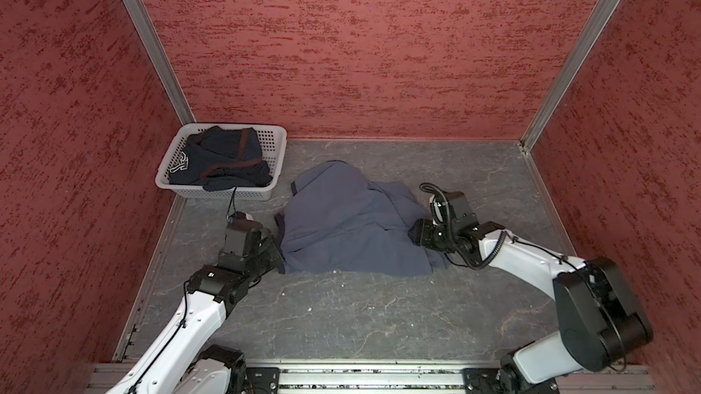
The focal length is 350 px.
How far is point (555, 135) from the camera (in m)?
1.130
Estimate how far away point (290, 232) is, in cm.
89.9
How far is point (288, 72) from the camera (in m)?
1.053
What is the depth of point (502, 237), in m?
0.580
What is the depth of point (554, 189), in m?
1.137
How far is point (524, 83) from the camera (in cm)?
109.9
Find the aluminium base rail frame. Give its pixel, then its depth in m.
(423, 388), 0.764 m
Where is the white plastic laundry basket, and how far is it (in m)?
(272, 138), 1.156 m
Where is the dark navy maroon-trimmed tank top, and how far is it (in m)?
(216, 158), 1.075 m
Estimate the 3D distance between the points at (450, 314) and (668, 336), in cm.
44.1
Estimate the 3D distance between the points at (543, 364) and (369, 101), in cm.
82.7
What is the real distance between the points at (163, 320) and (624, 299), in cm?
92.5
